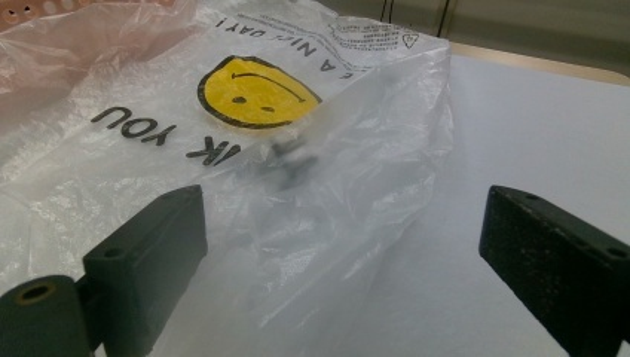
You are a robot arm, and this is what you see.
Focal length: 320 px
Query: depth from camera for the spot at (x=320, y=131)
Answer in centimetres. A rough figure will do.
Result: 25 centimetres
Query: Between the spot at (x=18, y=133) and the spot at (x=272, y=18), which is further from where the shot was taken?
Result: The spot at (x=272, y=18)
Query: How far from the camera would you say the spot at (x=222, y=222) is? Answer in centimetres. A rough figure will do.
Result: 19 centimetres
Query: Is the distance from the camera to the spot at (x=523, y=164) smaller than the distance from the camera to the spot at (x=391, y=252)?
Result: No
Query: What distance is the spot at (x=219, y=164) from the camera at? Answer in centimetres. A rough figure will do.
Result: 23 centimetres
Query: Estimate, in the real 3D scene, the distance from the spot at (x=523, y=164) to the spot at (x=391, y=252). Answer in centimetres. A rough figure will do.
Result: 13 centimetres
Query: Please estimate how far the spot at (x=320, y=131) lies from the spot at (x=222, y=222). Answer in centimetres. A rough figure will do.
Result: 10 centimetres
Query: Checking: how far is the spot at (x=18, y=133) from the spot at (x=219, y=164)? Answer in centimetres. A rough figure will do.
Result: 17 centimetres
